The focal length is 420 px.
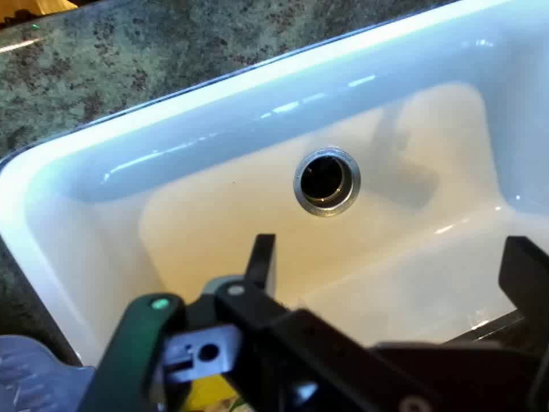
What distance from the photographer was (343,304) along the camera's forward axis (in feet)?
2.343

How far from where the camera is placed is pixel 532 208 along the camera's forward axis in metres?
0.703

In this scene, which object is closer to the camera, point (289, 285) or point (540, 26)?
point (540, 26)

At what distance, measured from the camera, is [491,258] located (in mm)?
712

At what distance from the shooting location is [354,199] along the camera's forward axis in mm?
697

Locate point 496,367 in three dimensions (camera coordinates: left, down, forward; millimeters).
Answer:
(-48, 35, 87)

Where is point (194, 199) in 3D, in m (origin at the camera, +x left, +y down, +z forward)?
(0.120, -0.009, 0.649)

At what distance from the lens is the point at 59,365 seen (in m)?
0.422

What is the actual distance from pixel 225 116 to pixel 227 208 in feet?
0.479

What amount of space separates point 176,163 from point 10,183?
238 millimetres

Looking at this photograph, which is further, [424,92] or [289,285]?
[289,285]

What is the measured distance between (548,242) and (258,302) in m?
0.727

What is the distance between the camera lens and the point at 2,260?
0.408 meters

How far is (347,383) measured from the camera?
0.245 ft

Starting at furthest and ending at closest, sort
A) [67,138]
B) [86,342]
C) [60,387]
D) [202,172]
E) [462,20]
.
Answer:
[202,172] > [462,20] > [86,342] > [60,387] > [67,138]

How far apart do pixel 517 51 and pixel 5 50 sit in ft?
2.114

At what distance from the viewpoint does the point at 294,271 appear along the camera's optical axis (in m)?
0.715

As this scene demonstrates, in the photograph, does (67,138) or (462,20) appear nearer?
(67,138)

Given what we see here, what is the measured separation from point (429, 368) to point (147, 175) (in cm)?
57.7

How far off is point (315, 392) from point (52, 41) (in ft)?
1.248

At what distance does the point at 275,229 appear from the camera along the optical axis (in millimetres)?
690

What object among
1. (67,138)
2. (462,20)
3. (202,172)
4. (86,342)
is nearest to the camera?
(67,138)

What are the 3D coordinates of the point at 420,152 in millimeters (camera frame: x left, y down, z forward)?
(-244, -90, 685)
